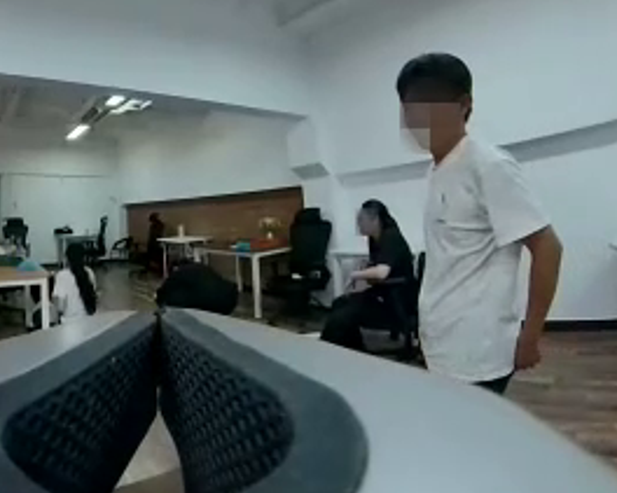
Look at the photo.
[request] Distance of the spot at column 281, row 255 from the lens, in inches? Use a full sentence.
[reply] Relative to the camera, the spot at column 281, row 255 sits at a depth of 176.7 inches.
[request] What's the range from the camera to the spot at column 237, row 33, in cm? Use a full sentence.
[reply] The camera sees the spot at column 237, row 33 at a depth of 297.0 centimetres.
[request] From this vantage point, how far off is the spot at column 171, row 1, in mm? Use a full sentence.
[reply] The spot at column 171, row 1 is at a depth of 2389 millimetres.
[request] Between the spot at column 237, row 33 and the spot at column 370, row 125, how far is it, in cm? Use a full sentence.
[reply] distance from the spot at column 370, row 125 to the spot at column 237, row 33 is roughly 158.5 centimetres
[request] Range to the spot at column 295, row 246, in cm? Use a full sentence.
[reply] From where the picture was taken, the spot at column 295, row 246 is about 398.3 centimetres away.
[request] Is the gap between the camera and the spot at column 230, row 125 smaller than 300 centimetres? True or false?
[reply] false
